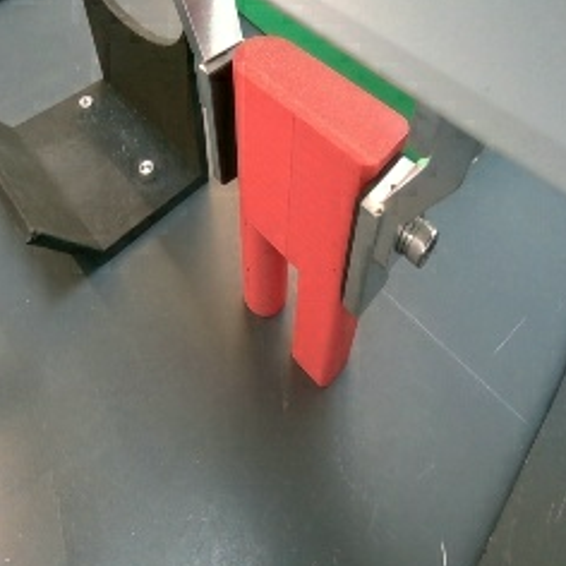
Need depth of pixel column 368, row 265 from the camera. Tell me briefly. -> Pixel column 368, row 265 sits 117 mm from the camera.
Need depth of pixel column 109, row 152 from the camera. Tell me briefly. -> Pixel column 109, row 152 sits 246 mm from the camera.
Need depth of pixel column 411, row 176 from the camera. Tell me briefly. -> Pixel column 411, row 176 sits 101 mm from the camera.
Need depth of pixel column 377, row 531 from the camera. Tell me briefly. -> Pixel column 377, row 531 sits 153 mm from the camera.
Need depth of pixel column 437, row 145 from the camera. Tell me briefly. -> Pixel column 437, row 145 sits 94 mm from the camera.
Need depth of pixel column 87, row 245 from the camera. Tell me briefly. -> Pixel column 87, row 245 sits 198 mm from the camera.
